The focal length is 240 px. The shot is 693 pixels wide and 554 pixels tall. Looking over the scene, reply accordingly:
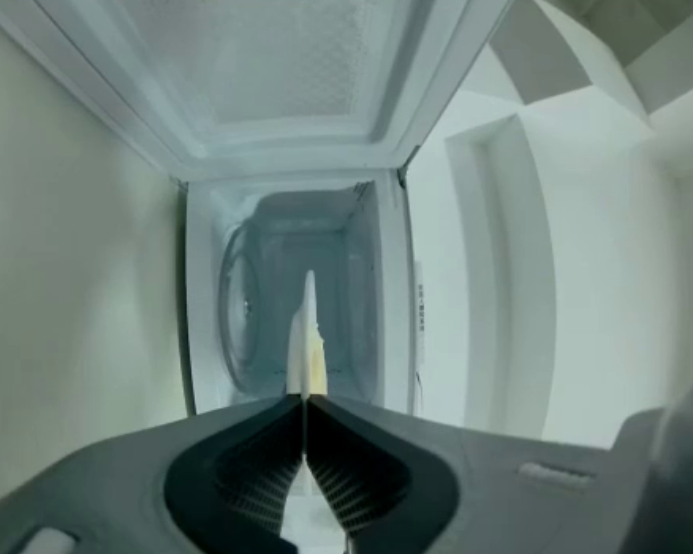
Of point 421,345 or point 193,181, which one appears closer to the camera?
point 193,181

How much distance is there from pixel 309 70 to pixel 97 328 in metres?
0.23

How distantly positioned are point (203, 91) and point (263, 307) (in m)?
0.41

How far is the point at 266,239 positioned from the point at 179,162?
0.31 meters

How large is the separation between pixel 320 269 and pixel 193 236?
30.0 cm

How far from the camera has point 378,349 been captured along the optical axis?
10.00 inches

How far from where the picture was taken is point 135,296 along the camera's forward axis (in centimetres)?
15.5

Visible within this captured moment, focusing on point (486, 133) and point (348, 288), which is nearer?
point (348, 288)

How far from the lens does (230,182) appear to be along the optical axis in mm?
223

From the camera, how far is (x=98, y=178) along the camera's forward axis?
109 millimetres

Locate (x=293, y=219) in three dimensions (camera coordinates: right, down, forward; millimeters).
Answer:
(-99, -111, 437)

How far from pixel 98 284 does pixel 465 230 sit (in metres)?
0.75

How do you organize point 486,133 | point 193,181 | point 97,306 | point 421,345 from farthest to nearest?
1. point 486,133
2. point 421,345
3. point 193,181
4. point 97,306

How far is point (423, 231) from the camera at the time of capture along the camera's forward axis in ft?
2.07

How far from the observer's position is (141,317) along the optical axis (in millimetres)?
161

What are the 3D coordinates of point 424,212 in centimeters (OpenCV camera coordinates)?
(21.5, -17.3, 63.5)

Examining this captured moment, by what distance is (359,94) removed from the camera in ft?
0.48

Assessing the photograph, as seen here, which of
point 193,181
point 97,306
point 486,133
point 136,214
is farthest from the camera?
point 486,133

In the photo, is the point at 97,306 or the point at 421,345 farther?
the point at 421,345

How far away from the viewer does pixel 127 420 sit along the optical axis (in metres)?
0.12

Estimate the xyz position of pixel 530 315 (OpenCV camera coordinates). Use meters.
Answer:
(0.507, 0.103, 0.582)

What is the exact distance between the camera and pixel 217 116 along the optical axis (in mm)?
143

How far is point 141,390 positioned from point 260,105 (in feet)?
0.83
